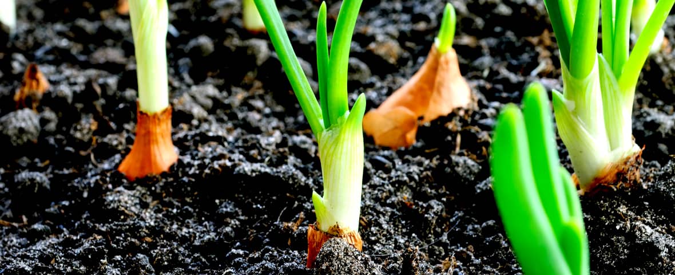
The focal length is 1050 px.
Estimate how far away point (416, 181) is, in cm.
38.1
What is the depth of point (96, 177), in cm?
39.1
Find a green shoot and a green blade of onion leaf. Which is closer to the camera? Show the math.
Green shoot: at (447, 30), depth: about 40.1 cm
Green blade of onion leaf: at (544, 153), depth: about 26.1 cm
Depths: 26.1 < 40.1
Answer: green blade of onion leaf
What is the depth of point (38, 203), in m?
0.390
